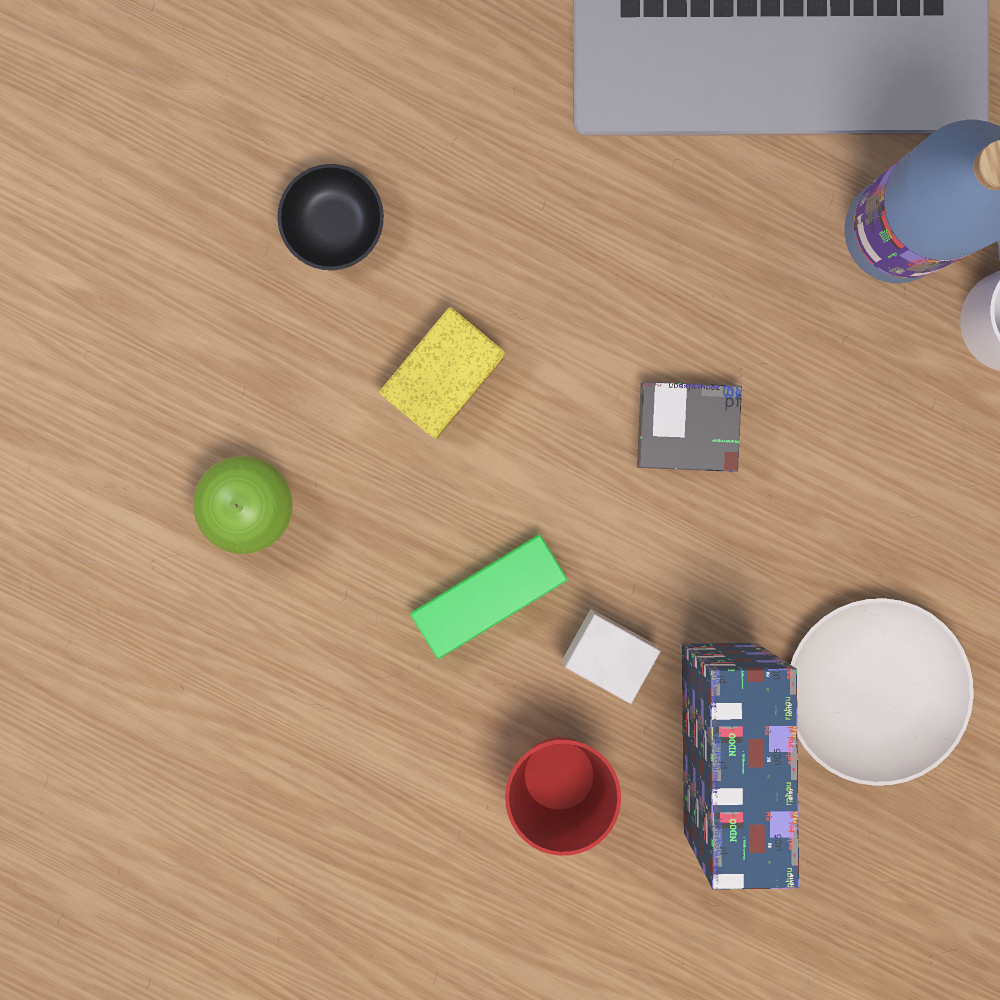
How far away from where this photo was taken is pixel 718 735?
127.3 centimetres

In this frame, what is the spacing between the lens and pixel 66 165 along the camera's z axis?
1474 mm

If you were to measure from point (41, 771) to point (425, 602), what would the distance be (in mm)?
347

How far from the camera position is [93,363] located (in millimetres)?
1476

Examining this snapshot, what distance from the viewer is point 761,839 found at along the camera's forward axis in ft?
4.18

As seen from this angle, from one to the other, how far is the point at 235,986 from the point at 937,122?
0.91 metres

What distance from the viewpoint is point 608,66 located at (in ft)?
4.79

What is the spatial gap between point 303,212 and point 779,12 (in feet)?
1.38

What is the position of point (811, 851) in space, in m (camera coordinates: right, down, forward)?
(0.257, 0.290, 1.479)

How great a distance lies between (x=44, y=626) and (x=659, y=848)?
54.0 centimetres

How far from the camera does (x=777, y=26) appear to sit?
4.790 feet

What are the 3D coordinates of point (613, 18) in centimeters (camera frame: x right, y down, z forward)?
(9.3, -39.3, 146.0)

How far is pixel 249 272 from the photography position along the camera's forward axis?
1.48 meters

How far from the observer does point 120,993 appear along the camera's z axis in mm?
1482
